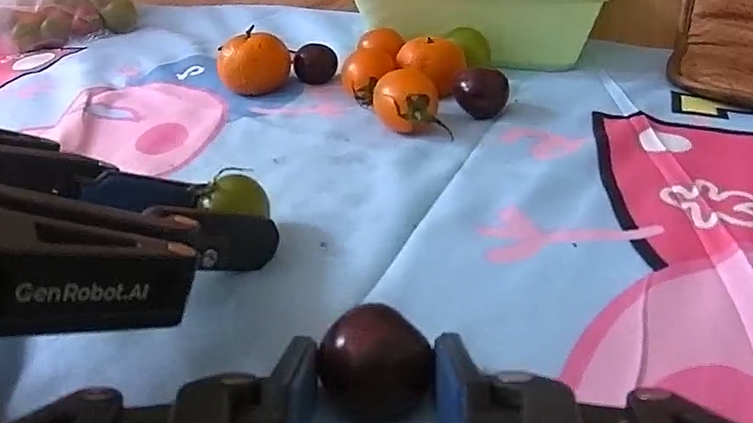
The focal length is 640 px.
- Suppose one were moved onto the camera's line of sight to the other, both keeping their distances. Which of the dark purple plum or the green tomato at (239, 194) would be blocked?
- the green tomato
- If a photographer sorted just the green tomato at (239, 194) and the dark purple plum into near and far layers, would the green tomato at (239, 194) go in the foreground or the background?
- the background
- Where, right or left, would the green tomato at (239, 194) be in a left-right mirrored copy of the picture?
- right
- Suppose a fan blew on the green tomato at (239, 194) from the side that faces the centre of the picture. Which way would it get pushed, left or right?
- left
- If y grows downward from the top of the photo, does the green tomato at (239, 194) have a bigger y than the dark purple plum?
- no
